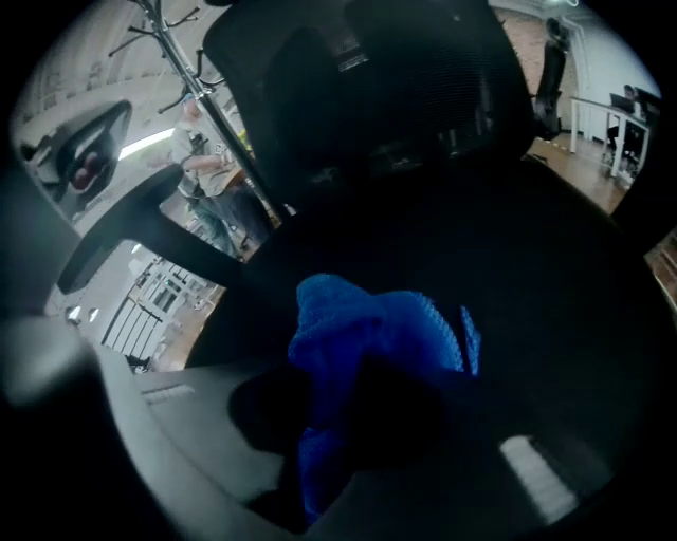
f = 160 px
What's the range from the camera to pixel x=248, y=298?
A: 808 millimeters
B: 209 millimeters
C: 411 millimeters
B
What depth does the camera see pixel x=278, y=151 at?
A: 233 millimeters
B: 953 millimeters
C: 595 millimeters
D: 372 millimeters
A
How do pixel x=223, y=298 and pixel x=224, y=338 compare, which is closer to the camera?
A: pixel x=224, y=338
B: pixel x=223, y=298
A
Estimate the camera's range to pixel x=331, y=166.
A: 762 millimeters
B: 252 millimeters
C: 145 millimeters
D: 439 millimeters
B
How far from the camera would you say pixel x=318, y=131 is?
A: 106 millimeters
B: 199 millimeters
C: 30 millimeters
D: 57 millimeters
B
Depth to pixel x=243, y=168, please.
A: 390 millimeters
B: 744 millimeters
A
